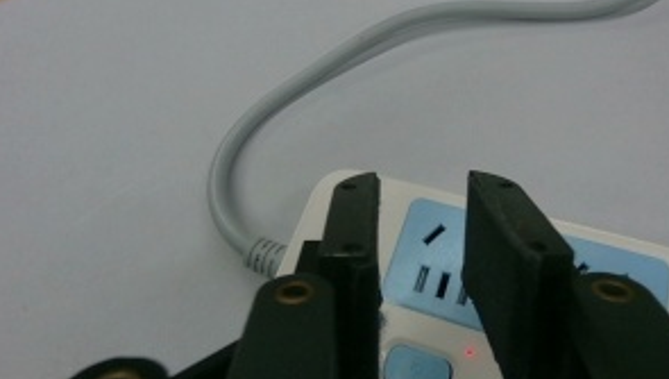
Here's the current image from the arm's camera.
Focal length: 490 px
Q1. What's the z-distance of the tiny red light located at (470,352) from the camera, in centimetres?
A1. 13.1 cm

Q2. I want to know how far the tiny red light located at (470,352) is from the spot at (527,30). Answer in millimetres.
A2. 148 mm

